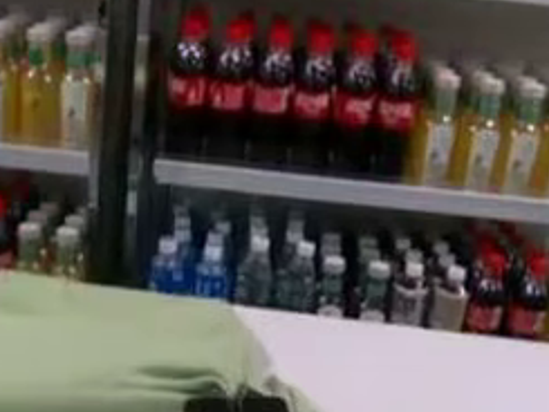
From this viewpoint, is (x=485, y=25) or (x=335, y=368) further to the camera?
(x=485, y=25)

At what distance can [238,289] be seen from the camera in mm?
1323

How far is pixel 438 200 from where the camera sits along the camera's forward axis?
128.4 centimetres

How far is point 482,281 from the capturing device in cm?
134.2

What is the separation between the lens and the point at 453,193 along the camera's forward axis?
1.28 metres

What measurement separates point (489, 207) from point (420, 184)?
0.400 feet

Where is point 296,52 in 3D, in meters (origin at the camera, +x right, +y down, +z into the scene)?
(0.036, -0.264, 1.307)

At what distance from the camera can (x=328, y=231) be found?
4.840 ft

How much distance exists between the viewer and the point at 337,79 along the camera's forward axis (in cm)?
129.8

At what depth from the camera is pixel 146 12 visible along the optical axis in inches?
44.55

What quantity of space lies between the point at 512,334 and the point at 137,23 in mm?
848

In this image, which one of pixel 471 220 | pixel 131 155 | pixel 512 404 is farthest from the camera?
pixel 471 220

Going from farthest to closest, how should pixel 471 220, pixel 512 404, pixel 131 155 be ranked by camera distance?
1. pixel 471 220
2. pixel 131 155
3. pixel 512 404

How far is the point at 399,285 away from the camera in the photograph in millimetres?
1329

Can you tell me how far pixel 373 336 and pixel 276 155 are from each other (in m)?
0.78

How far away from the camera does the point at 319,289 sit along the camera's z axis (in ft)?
4.37

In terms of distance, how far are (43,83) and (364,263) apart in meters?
0.65

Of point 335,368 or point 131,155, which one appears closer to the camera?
point 335,368

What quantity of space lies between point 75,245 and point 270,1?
613 mm

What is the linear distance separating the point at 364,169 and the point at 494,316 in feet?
1.16

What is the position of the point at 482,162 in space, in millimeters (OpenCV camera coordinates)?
(353, -73, 1303)

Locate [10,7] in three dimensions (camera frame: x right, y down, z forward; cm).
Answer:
(-53.3, -39.8, 147.3)

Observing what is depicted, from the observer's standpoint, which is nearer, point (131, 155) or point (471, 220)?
point (131, 155)
